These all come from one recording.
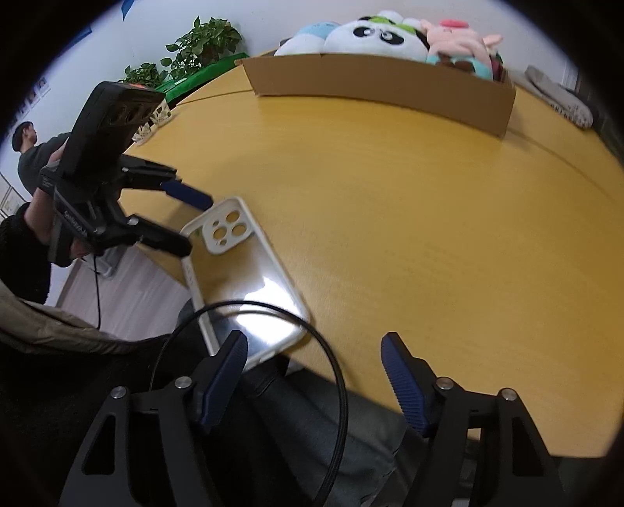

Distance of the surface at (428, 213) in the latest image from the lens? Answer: 182 mm.
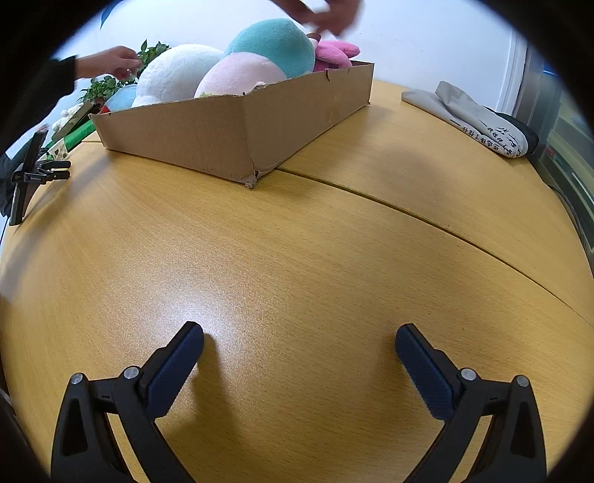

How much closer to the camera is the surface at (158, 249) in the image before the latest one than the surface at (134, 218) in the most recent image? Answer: 23 mm.
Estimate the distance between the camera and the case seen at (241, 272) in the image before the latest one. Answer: 189 mm.
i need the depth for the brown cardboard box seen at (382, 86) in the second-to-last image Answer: 255 mm.
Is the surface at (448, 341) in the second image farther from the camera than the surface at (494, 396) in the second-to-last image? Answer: Yep.
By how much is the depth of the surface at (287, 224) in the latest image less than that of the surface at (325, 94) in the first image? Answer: 147 mm.
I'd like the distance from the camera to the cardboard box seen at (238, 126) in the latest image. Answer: 148 mm.
